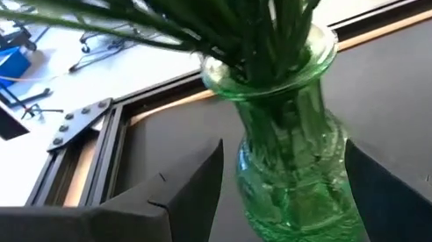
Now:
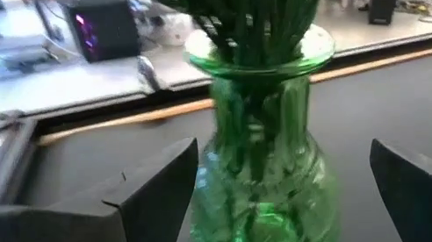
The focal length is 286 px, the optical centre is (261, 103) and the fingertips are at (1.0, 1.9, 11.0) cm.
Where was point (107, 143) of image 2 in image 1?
[178, 121]
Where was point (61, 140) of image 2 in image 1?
[144, 120]
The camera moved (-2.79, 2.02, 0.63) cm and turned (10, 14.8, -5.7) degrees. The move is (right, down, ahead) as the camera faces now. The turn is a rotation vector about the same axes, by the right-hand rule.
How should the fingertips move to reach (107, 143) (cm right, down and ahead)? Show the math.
Same point in image 1: (178, 121)
Lens distortion: small
Without the rotation = (178, 121) rotated by (-10, -14.8, 5.7) degrees = (81, 164)
Parallax in x = 81 - 107 = -26 px
Pixels from centre = 81 - 261 = -180 px
Depth = (focal length * move right - pixels from centre * move ahead) / parallax = (286 * (-2.79) - (-180) * 0.63) / (-26) = (-797.94 - (-113.4)) / (-26) = -684.54 / (-26) = 26.3 cm
Right of the camera = (x - centre x) * depth / focal length = (107 - 261) * 26.3 / 286 = -14.2 cm
Down from the camera = (y - centre y) * depth / focal length = (143 - 103) * 26.3 / 286 = 3.7 cm
Offset = (right, down, depth) - fingertips = (-14.2, 3.7, 26.3) - (1.0, 1.9, 11.0) = (-15.2, 1.8, 15.3) cm
If I closed now, would that point be between the fingertips? no
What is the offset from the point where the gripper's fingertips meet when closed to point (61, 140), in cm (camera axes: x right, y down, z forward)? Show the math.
Same point in image 1: (144, 120)
Lens distortion: small
Without the rotation = (144, 120) rotated by (-10, -14.8, 5.7) degrees = (36, 160)
Parallax in x = 36 - 61 = -25 px
Pixels from centre = 36 - 261 = -225 px
Depth = (focal length * move right - pixels from centre * move ahead) / parallax = (286 * (-2.79) - (-225) * 0.63) / (-25) = (-797.94 - (-141.75)) / (-25) = -656.19 / (-25) = 26.2 cm
Right of the camera ≈ -18.6 cm
Down from the camera ≈ 3.5 cm
Offset = (right, down, depth) - fingertips = (-18.6, 3.5, 26.2) - (1.0, 1.9, 11.0) = (-19.6, 1.6, 15.2) cm
If I closed now, would that point be between the fingertips? no
